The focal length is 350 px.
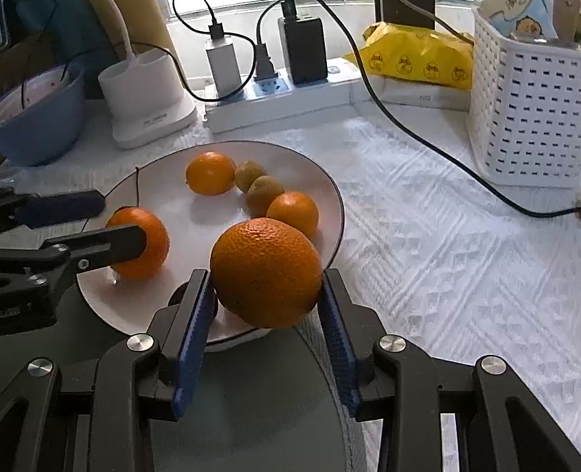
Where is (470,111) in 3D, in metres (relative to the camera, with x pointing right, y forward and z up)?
(0.168, 0.271, 0.107)

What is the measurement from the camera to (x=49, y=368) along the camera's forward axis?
0.06 m

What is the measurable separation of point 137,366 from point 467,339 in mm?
164

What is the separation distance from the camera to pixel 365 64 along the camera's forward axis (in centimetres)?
31.3

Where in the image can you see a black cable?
(466, 169)

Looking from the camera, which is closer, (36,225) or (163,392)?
(163,392)

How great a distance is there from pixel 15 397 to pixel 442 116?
14.03 inches

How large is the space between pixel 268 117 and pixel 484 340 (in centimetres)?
27.6

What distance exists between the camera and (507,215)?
0.21m

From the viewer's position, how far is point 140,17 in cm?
31.5

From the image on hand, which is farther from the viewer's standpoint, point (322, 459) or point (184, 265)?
point (184, 265)

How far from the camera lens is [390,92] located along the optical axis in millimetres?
315

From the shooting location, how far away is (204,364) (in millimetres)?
177

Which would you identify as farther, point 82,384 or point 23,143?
point 23,143

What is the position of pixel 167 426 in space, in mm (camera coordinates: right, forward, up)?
(-61, 154, -103)

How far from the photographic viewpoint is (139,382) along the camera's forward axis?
0.230 ft

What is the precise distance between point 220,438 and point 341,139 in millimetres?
250

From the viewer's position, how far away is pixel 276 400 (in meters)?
0.16
